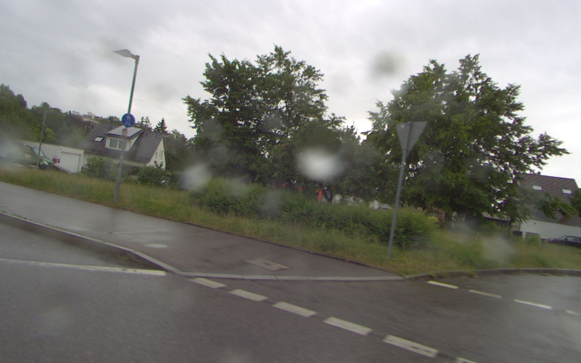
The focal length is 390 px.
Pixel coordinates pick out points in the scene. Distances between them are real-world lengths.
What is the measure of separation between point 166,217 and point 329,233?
4.20m

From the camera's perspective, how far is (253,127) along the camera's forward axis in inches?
773

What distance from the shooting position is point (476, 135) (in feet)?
62.0

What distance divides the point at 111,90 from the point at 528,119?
18276mm

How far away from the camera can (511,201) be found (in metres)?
19.5

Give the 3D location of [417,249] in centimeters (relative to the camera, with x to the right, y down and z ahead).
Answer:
(292, 152, 907)

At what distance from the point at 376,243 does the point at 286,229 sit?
7.16 feet

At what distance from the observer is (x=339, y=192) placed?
486 inches

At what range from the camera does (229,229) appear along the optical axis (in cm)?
958

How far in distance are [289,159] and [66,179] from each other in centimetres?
818

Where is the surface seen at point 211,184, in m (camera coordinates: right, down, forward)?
(-2.57, 0.11, 12.88)

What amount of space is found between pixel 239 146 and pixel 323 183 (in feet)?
23.5

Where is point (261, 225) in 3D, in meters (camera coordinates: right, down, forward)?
(-0.72, 1.08, 9.88)

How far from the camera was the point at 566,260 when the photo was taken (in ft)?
40.9

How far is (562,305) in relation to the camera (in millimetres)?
6533

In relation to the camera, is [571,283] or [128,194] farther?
[128,194]

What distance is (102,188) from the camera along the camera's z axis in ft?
42.6

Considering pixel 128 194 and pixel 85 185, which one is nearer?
pixel 128 194

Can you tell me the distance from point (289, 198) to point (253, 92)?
11463 millimetres

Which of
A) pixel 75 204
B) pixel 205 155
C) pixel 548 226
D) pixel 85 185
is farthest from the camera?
pixel 548 226

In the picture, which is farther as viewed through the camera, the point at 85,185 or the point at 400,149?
the point at 400,149

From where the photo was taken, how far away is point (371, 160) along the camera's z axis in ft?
42.4

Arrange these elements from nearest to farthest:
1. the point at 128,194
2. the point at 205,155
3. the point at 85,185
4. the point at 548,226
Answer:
the point at 128,194
the point at 85,185
the point at 205,155
the point at 548,226
